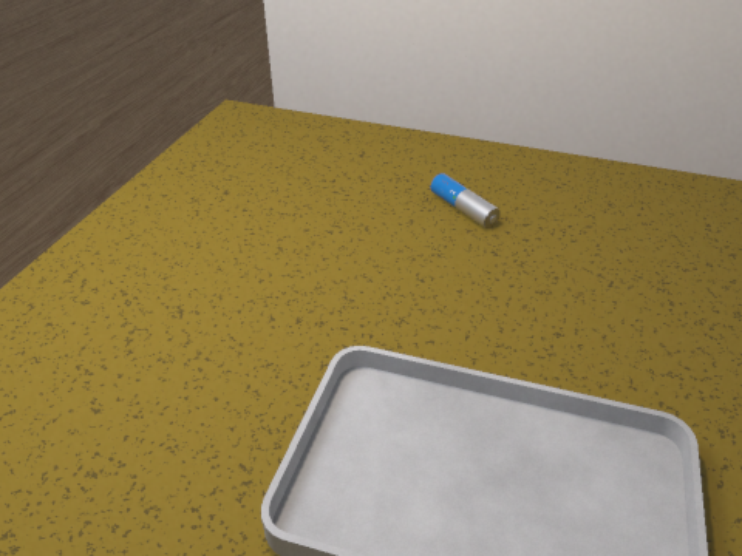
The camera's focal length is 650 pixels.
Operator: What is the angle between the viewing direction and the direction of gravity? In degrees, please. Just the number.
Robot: 50
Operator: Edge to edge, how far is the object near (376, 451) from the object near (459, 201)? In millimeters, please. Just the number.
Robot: 162
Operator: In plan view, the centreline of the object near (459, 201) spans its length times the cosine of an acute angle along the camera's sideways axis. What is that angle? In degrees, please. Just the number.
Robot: 54
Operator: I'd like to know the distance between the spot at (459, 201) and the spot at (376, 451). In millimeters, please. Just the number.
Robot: 240
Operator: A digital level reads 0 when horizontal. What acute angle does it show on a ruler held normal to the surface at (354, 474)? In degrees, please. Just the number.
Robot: 90
